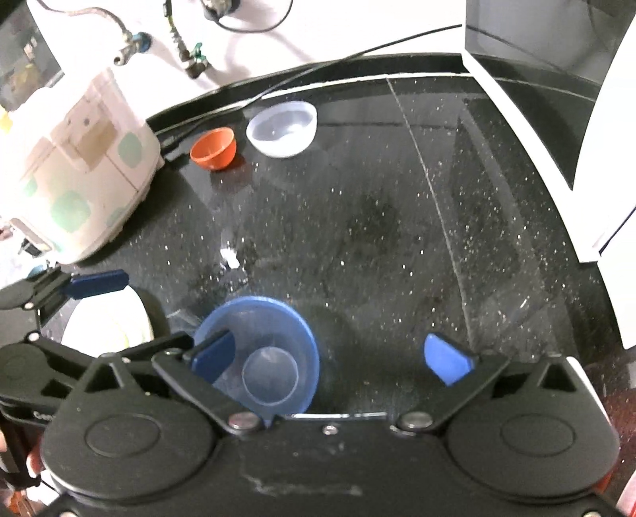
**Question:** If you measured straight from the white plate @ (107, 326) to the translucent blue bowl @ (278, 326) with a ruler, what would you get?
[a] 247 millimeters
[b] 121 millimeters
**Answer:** a

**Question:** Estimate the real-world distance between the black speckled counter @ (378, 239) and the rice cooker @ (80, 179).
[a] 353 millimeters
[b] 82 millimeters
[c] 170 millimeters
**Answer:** a

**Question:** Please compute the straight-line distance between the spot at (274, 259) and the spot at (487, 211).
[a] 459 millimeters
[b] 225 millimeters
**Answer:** b

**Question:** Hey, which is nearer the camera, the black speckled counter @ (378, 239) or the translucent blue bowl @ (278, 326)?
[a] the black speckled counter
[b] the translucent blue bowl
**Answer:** b

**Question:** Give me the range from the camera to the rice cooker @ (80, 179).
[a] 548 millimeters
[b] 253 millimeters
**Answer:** b

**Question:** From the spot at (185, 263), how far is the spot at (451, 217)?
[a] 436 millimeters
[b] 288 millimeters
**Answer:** b

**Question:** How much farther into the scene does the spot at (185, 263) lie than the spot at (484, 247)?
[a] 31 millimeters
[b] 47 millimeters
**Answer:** b

